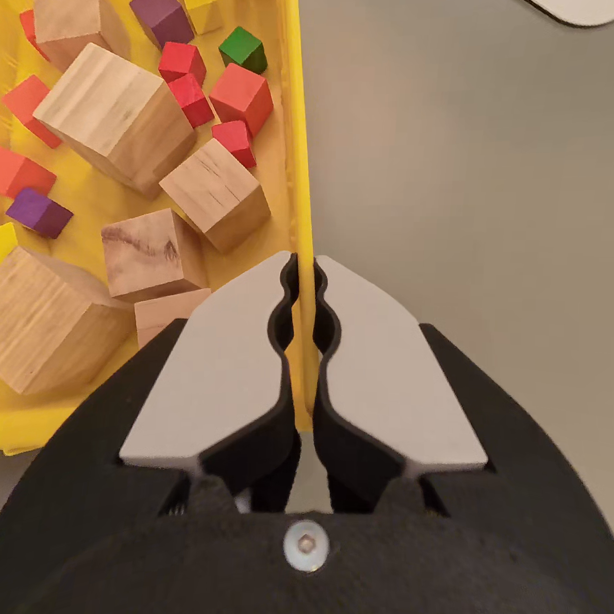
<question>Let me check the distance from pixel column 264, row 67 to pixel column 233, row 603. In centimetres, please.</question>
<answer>26.0 centimetres</answer>
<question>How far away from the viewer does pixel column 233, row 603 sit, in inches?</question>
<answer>1.8 inches</answer>
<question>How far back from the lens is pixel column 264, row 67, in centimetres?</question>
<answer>22.8 centimetres</answer>
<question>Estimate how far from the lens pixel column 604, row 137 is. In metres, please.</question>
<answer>0.222 metres</answer>
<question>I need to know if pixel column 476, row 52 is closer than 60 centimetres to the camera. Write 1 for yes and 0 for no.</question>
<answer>1</answer>
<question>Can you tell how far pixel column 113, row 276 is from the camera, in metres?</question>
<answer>0.181 metres</answer>
